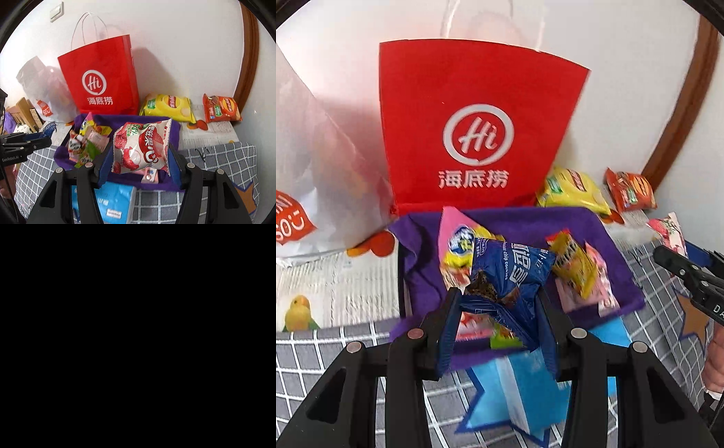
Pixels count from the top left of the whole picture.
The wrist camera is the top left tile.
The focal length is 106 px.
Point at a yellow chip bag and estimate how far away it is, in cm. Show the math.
Pixel: (169, 107)
Edges: (143, 102), (192, 111)
Apparent size = sqrt((192 - 143)**2 + (111 - 102)**2) = 50 px
Real size ~ 17.1 cm
Distance from the camera = focal length * real size / apparent size = 106 * 17.1 / 50 = 36.3 cm
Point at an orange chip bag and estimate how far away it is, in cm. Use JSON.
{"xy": [220, 108], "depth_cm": 31.9}
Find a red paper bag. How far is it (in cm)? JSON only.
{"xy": [101, 81], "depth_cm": 27.2}
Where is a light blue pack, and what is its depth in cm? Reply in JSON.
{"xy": [112, 203], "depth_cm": 13.5}
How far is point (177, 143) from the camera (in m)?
0.255
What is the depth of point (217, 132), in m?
0.298
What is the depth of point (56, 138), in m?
0.327
